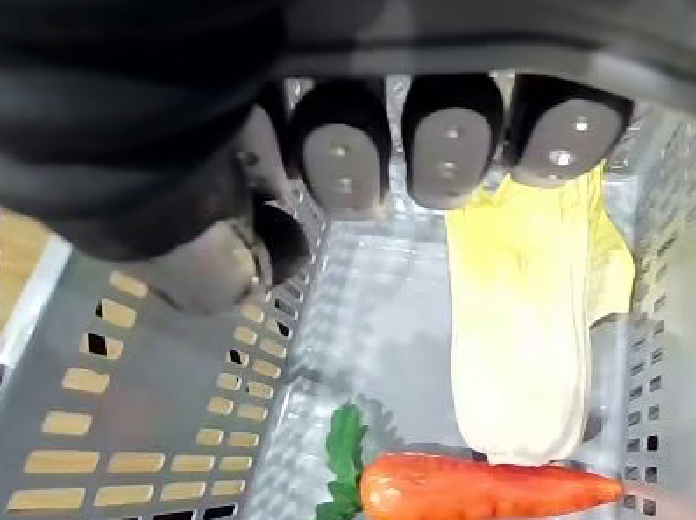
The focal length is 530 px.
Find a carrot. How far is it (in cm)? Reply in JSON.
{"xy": [414, 492], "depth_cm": 28.2}
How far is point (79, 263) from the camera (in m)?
0.182
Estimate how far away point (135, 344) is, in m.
0.212
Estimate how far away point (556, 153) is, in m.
0.092
